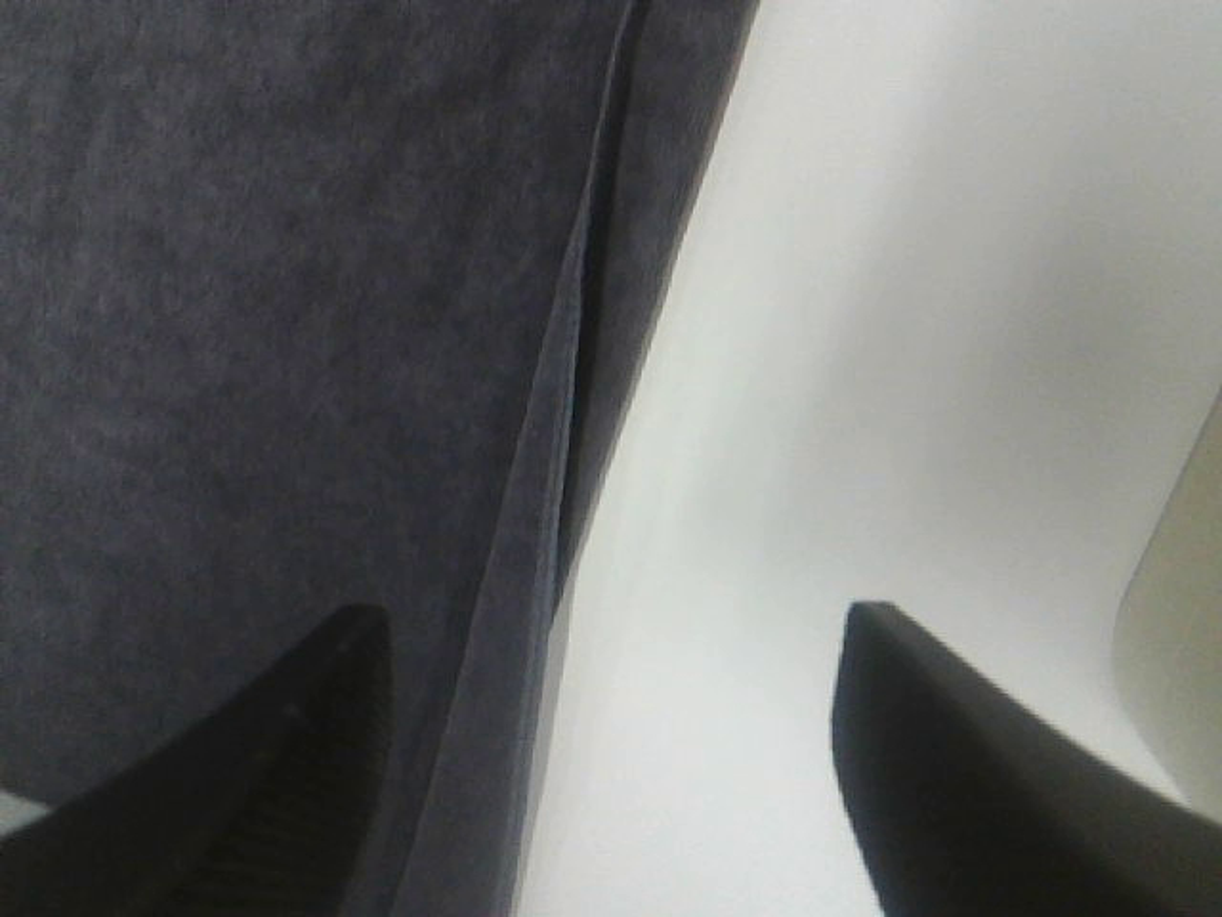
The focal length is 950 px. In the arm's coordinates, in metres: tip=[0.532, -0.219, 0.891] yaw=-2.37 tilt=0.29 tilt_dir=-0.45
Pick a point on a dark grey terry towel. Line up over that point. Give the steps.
Dark grey terry towel: at (337, 249)
Spot straight below the gripper: (651, 490)
Error right in the image ≈ -0.088 m
Error up in the image ≈ 0.066 m
Image right, in the arm's axes = (cos(yaw), sin(yaw)) = (cos(-2.37), sin(-2.37)) = (-0.717, -0.697)
Image up, in the arm's axes = (-sin(yaw), cos(yaw)) = (0.697, -0.717)
Move = error right * image right + error up * image up = -0.088 * (-0.717, -0.697) + 0.066 * (0.697, -0.717) = (0.109, 0.014) m
Target = tip + move = (0.532, -0.219) + (0.109, 0.014) = (0.641, -0.205) m
Distance to move = sqrt(0.109^2 + 0.014^2) = 0.110 m
Lined up to begin with (within 0.02 m)? 0.110 >= 0.02, so no
